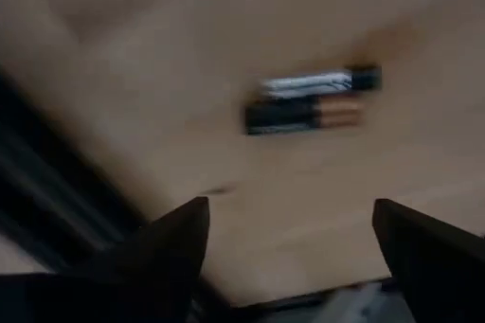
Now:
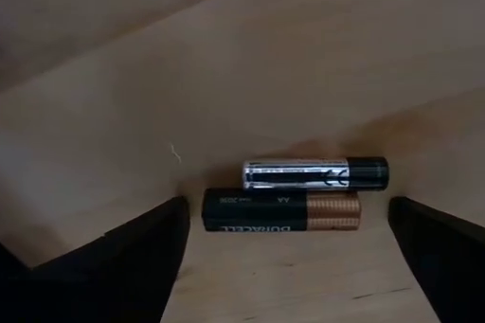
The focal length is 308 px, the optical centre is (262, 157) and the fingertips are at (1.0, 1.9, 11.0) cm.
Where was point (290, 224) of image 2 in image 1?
[306, 122]
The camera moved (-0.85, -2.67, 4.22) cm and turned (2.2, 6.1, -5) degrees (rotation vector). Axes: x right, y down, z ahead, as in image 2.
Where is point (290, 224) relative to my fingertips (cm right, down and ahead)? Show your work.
In image 1: (306, 122)
Lens distortion: small
Without the rotation = (306, 122) rotated by (-2.2, -6.1, 5) degrees = (275, 137)
Parallax in y = 137 - 224 = -87 px
Pixels from centre = 137 - 157 = -20 px
Depth = (focal length * move down - pixels from centre * move ahead) / parallax = (308 * (-2.67) - (-20) * 4.22) / (-87) = (-822.36 - (-84.4)) / (-87) = -737.96 / (-87) = 8.5 cm
Right of the camera = (x - centre x) * depth / focal length = (290 - 262) * 8.5 / 308 = 0.8 cm
Down from the camera = (y - centre y) * depth / focal length = (224 - 157) * 8.5 / 308 = 1.8 cm
Offset = (right, down, depth) - fingertips = (0.8, 1.8, 8.5) - (1.0, 1.9, 11.0) = (-0.2, -0.1, -2.5) cm
If I closed now, would that point be between the fingertips? yes
